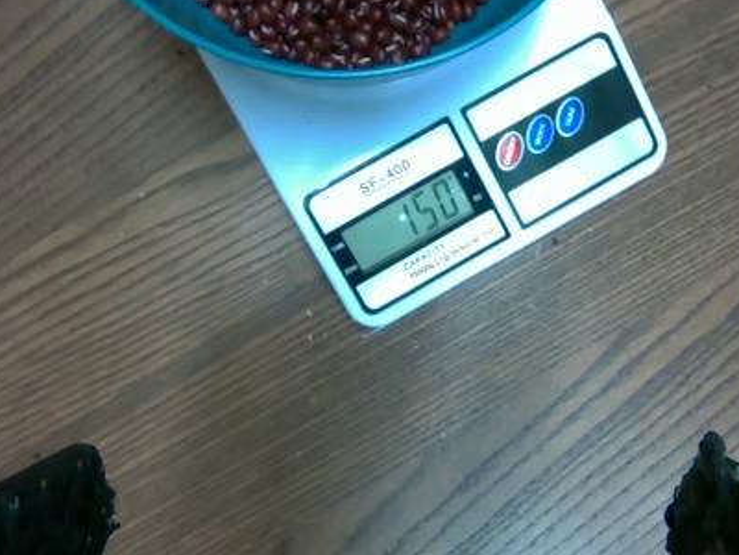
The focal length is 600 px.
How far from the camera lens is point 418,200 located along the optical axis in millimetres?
242

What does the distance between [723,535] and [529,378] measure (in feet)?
0.59

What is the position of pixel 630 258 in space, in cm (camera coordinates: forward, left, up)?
(25.9, -11.6, 0.9)

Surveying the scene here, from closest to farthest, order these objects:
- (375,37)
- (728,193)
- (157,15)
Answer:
(157,15)
(375,37)
(728,193)

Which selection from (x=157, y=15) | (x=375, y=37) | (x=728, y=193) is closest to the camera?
(x=157, y=15)

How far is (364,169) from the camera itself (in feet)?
0.79

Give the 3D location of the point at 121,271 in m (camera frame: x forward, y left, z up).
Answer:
(0.262, 0.105, 0.003)

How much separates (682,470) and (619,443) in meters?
0.03

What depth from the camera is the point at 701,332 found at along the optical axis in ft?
0.85

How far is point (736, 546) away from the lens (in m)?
0.08

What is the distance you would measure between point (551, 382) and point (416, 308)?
6.8 cm

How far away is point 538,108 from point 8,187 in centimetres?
22.5

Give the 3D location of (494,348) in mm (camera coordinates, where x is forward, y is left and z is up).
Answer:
(261, -55, -31)

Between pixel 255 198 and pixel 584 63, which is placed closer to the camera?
pixel 584 63

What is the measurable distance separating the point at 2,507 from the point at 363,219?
0.589 ft

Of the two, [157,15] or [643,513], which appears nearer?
[157,15]

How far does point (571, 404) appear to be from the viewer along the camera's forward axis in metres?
0.26

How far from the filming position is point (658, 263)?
0.851 feet

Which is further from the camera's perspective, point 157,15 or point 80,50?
point 80,50

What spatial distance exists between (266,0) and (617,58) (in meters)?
0.14

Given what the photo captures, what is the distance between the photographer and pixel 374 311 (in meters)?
0.25

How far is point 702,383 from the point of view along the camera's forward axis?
0.26 metres

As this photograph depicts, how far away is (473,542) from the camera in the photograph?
0.27 m
